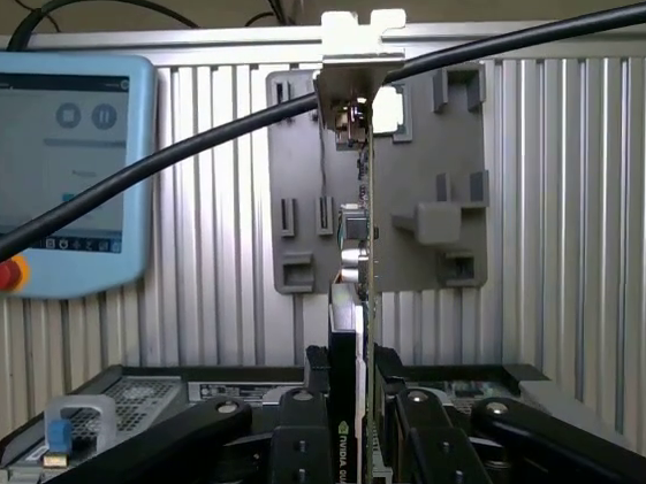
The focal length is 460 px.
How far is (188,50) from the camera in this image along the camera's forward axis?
446mm

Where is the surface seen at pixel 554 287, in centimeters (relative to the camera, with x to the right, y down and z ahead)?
(22.7, 4.5, 44.5)

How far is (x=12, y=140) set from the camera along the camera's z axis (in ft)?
1.370

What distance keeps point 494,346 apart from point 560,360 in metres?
0.066

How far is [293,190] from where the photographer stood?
1.437 feet

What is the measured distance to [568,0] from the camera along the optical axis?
1.210m

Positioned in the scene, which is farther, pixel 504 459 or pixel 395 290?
pixel 395 290

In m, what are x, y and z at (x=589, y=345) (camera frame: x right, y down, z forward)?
(0.261, 0.102, 0.446)

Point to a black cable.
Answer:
[180,154]

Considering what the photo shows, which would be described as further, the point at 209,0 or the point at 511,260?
the point at 209,0

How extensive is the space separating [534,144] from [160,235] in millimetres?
378

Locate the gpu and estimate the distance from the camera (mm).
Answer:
[347, 355], 133 mm

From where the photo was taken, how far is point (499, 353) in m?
0.449

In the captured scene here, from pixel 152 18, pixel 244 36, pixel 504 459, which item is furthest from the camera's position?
pixel 152 18

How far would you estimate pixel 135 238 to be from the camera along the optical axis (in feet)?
1.349

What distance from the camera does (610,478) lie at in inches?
3.15

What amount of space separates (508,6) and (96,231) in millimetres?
1247

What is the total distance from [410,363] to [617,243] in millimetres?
234

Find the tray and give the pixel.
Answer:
(432, 148)

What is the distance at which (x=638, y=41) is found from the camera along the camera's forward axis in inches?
16.91
